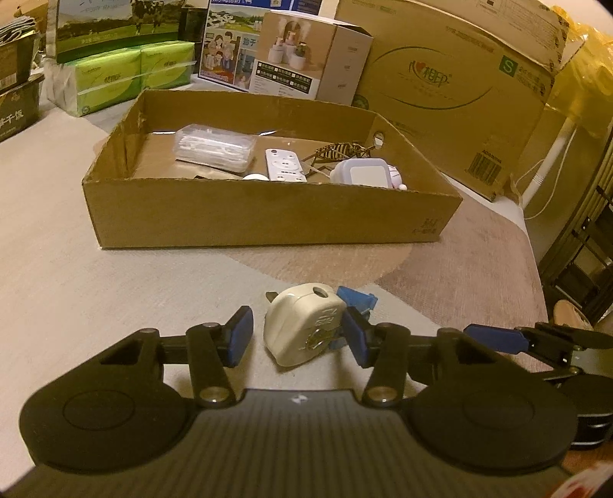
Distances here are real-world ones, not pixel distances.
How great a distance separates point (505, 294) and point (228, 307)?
30.6 cm

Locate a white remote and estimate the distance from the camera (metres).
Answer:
[286,165], 0.308 metres

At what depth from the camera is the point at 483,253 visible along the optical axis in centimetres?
31.8

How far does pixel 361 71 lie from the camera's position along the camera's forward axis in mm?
428

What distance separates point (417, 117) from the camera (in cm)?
43.4

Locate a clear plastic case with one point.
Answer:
(215, 148)

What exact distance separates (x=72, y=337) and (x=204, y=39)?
24.47 inches

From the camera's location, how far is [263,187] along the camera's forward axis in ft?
0.617

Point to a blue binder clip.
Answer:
(358, 301)

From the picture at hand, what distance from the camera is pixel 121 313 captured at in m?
0.161

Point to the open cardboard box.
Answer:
(268, 218)

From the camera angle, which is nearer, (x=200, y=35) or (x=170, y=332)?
(x=170, y=332)

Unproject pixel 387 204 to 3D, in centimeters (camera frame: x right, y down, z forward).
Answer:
(7.4, -3.3, 23.1)

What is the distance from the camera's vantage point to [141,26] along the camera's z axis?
36.4cm

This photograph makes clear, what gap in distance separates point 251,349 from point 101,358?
0.375 ft

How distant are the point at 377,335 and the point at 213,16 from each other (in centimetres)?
65.2

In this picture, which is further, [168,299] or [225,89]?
[225,89]

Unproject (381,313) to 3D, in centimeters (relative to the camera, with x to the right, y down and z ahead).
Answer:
(6.5, 5.6, 21.6)

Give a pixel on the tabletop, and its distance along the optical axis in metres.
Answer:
[115,291], 0.171 metres

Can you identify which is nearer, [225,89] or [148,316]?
[148,316]

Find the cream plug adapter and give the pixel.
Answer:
(305, 326)

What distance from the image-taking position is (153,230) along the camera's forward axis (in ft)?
0.624

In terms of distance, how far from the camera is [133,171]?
0.260 m
